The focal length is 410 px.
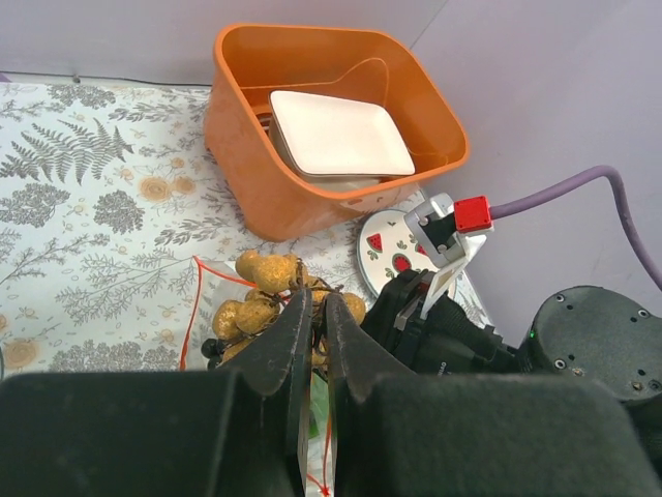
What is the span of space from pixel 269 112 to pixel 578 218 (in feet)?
1.703

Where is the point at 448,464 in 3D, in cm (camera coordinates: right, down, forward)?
(0.9, 1.5, 2.9)

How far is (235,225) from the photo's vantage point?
58.5cm

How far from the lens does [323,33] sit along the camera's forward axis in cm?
60.9

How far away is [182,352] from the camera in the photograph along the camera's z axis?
1.563 feet

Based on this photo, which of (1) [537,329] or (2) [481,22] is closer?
(1) [537,329]

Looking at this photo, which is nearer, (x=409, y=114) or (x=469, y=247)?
(x=469, y=247)

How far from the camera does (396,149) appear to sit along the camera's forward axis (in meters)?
0.701

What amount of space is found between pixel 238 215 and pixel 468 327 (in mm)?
415

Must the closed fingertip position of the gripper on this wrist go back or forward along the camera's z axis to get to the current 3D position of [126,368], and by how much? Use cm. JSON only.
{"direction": "forward", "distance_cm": 29.3}

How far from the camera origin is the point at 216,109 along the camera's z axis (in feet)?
1.740

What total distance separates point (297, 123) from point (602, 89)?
17.72 inches

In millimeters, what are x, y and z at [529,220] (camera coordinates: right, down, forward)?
(361, -56, 705)

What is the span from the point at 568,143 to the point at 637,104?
0.098m

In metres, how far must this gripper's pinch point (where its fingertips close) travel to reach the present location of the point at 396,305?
0.120

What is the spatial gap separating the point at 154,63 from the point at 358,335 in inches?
25.94

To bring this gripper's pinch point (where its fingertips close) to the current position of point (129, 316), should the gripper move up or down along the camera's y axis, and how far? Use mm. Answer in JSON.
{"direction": "down", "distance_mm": 56}

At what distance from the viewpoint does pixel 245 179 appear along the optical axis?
20.83 inches

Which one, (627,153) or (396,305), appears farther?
(627,153)

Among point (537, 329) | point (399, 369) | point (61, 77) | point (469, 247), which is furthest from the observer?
point (61, 77)

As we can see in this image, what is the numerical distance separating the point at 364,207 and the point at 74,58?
45.9 centimetres

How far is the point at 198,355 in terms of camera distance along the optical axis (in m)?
0.483

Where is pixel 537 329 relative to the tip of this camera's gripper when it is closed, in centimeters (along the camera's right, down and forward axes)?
(10.1, 1.8, 3.8)

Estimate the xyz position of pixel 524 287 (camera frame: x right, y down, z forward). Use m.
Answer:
(0.367, 0.064, 0.733)

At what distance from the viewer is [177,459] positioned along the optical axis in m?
0.031

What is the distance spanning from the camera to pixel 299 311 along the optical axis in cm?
12.1

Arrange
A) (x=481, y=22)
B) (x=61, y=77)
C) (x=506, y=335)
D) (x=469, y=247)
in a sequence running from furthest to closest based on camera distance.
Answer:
(x=506, y=335) → (x=481, y=22) → (x=61, y=77) → (x=469, y=247)
